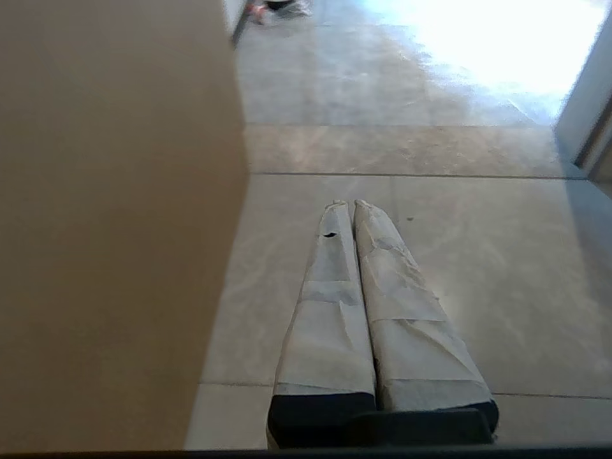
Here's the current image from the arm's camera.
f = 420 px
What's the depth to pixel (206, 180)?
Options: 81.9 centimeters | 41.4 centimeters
81.9 centimeters
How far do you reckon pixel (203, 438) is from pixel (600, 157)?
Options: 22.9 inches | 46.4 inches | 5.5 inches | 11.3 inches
46.4 inches
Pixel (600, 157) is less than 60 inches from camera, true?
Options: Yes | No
Yes
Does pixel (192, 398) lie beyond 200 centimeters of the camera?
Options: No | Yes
No
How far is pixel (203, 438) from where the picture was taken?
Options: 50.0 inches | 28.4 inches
28.4 inches
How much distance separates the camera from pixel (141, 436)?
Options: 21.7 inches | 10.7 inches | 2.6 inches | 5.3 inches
21.7 inches
